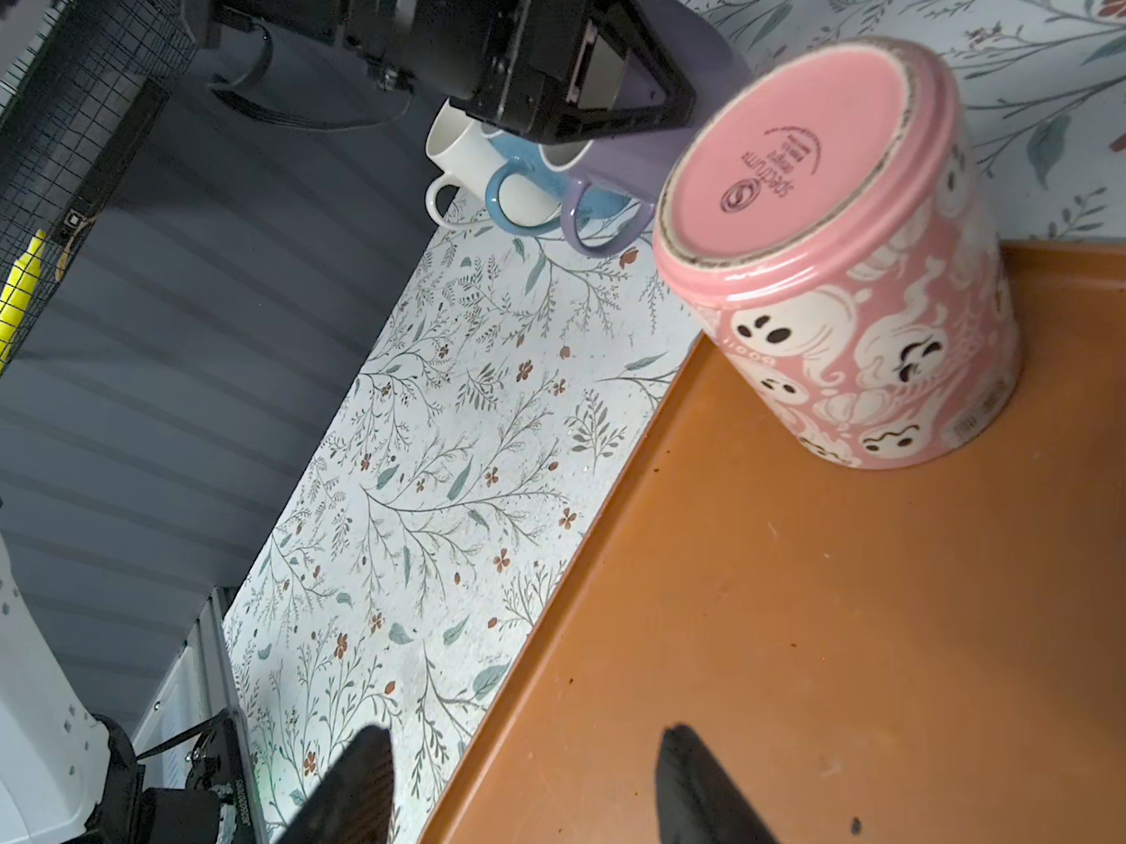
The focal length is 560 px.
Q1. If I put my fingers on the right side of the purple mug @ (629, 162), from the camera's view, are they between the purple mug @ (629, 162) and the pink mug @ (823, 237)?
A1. yes

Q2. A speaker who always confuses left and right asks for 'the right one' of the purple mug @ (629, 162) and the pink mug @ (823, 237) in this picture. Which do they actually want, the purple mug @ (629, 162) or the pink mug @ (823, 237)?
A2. the purple mug

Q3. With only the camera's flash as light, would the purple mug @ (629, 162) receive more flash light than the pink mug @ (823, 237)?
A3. no

